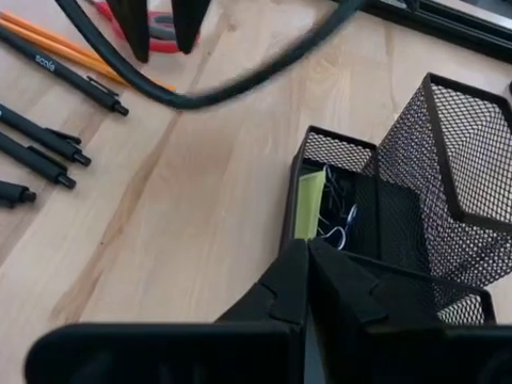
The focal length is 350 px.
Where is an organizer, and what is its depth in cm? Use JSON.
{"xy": [460, 220], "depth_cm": 14.0}
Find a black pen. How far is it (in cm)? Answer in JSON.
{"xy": [58, 142], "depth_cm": 21.4}
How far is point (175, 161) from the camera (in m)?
0.239
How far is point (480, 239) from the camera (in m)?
0.151
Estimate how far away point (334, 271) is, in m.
0.079
